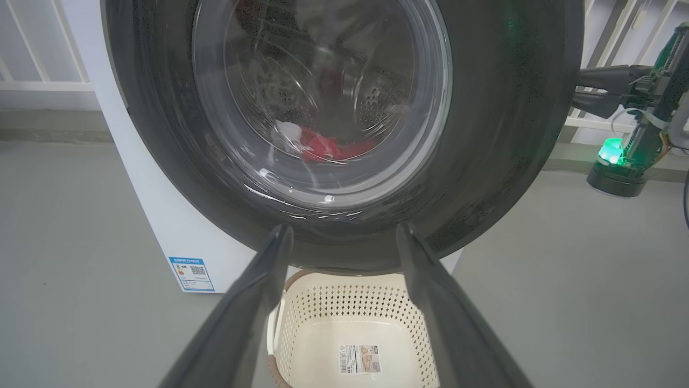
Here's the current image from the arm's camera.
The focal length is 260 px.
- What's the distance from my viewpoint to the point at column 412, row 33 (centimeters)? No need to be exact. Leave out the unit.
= 32
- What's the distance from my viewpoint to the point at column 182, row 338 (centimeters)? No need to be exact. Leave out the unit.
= 51
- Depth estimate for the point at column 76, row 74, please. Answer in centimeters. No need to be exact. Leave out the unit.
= 109
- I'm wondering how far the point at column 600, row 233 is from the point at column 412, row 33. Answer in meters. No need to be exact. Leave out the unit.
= 1.03
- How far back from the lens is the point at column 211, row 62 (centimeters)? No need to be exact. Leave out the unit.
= 33
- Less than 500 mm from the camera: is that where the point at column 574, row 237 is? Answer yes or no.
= no
